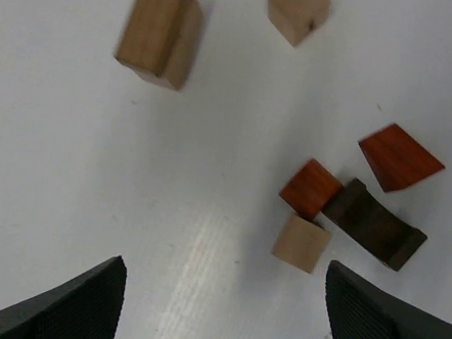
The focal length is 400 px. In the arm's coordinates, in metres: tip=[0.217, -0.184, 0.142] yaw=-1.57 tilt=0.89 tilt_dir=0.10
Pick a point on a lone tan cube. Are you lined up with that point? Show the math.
Lone tan cube: pixel (299, 8)
Going straight down, the gripper lands at: (256, 245)
Error right in the picture ≈ 0.029 m
Error up in the picture ≈ 0.155 m
Picture right, in the arm's axes = (cos(yaw), sin(yaw)) = (cos(-1.57), sin(-1.57)) = (0.001, -1.000)
Picture up, in the arm's axes = (-sin(yaw), cos(yaw)) = (1.000, 0.001)
Move = error right × picture right + error up × picture up = 0.029 × (0.001, -1.000) + 0.155 × (1.000, 0.001) = (0.155, -0.029) m
Goal = tip + move = (0.217, -0.184) + (0.155, -0.029) = (0.372, -0.213) m
Length of the move = √(0.155² + (-0.029)²) = 0.158 m
Lined up (within 0.02 m)? 0.158 ≥ 0.02, so no
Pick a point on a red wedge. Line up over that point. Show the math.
Red wedge: pixel (398, 159)
Going straight down, the gripper lands at: (256, 245)
Error right in the picture ≈ 0.092 m
Error up in the picture ≈ 0.057 m
Picture right, in the arm's axes = (cos(yaw), sin(yaw)) = (cos(-1.57), sin(-1.57)) = (0.001, -1.000)
Picture up, in the arm's axes = (-sin(yaw), cos(yaw)) = (1.000, 0.001)
Move = error right × picture right + error up × picture up = 0.092 × (0.001, -1.000) + 0.057 × (1.000, 0.001) = (0.057, -0.092) m
Goal = tip + move = (0.217, -0.184) + (0.057, -0.092) = (0.274, -0.276) m
Length of the move = √(0.057² + (-0.092)²) = 0.108 m
Already lined up (within 0.02 m)? 0.108 ≥ 0.02, so no
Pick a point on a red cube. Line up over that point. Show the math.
Red cube: pixel (310, 189)
Going straight down, the gripper lands at: (256, 245)
Error right in the picture ≈ 0.037 m
Error up in the picture ≈ 0.039 m
Picture right, in the arm's axes = (cos(yaw), sin(yaw)) = (cos(-1.57), sin(-1.57)) = (0.001, -1.000)
Picture up, in the arm's axes = (-sin(yaw), cos(yaw)) = (1.000, 0.001)
Move = error right × picture right + error up × picture up = 0.037 × (0.001, -1.000) + 0.039 × (1.000, 0.001) = (0.039, -0.037) m
Goal = tip + move = (0.217, -0.184) + (0.039, -0.037) = (0.256, -0.221) m
Length of the move = √(0.039² + (-0.037)²) = 0.054 m
Already lined up (within 0.02 m)? 0.054 ≥ 0.02, so no
